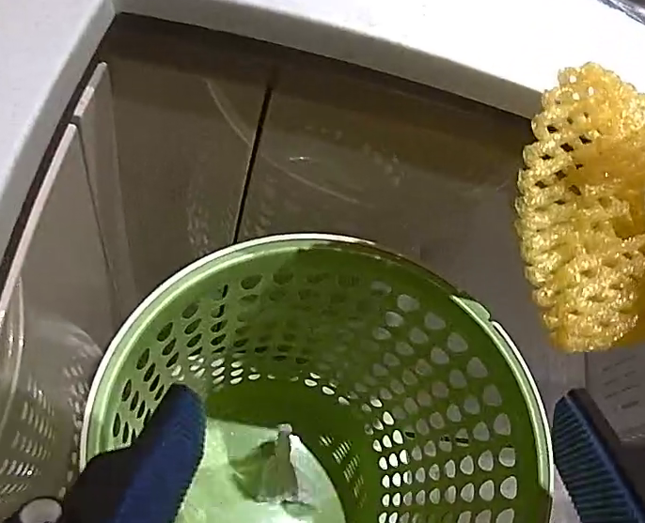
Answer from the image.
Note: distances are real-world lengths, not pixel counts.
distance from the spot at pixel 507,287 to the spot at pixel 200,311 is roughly 22.3 centimetres
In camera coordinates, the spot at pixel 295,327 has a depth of 43.8 centimetres.
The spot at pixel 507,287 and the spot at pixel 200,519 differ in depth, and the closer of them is the spot at pixel 507,287.
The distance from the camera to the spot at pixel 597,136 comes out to 16.2 centimetres.
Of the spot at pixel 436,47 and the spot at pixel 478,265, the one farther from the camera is the spot at pixel 478,265.
